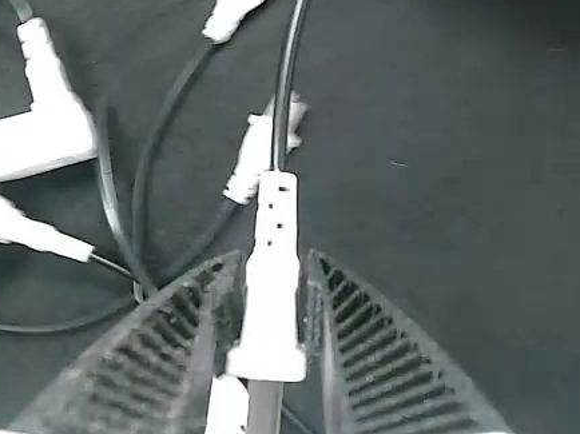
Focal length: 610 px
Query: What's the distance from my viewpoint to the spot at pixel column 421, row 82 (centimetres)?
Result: 28.7
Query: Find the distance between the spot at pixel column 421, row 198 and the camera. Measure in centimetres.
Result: 28.2
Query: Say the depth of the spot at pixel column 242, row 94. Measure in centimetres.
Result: 27.5
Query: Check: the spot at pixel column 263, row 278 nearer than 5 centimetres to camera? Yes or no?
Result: no
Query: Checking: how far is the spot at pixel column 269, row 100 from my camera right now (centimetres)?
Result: 27.6
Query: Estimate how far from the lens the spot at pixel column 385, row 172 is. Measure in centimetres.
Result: 28.1
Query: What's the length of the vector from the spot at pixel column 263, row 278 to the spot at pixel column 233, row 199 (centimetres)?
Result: 14.5
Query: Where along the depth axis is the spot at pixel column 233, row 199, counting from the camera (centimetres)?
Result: 26.8
